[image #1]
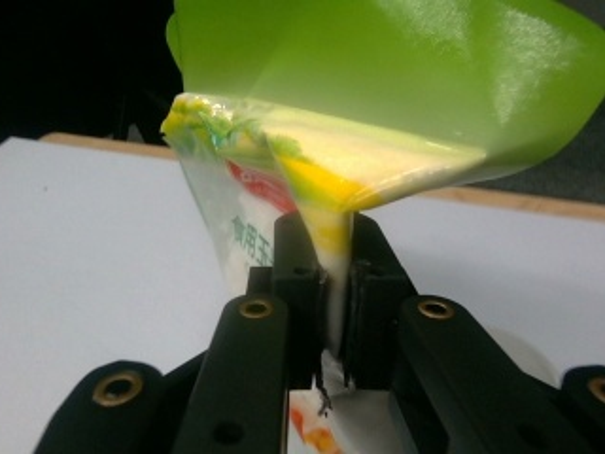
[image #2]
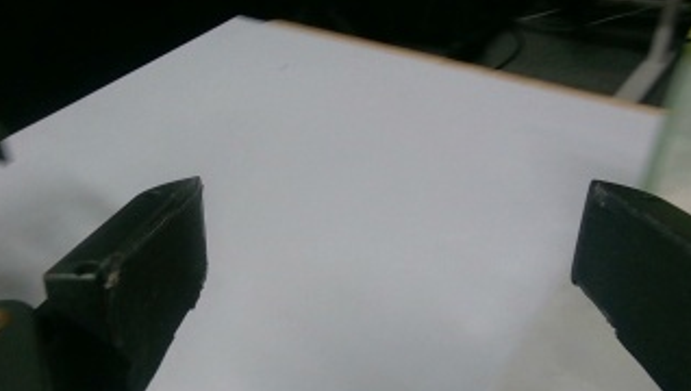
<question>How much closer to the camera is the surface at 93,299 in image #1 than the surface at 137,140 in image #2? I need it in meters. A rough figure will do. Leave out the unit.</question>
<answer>0.14</answer>
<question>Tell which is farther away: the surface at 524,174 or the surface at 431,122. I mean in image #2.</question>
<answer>surface at 431,122</answer>
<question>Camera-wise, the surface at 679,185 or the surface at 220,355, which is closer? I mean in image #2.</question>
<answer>surface at 679,185</answer>
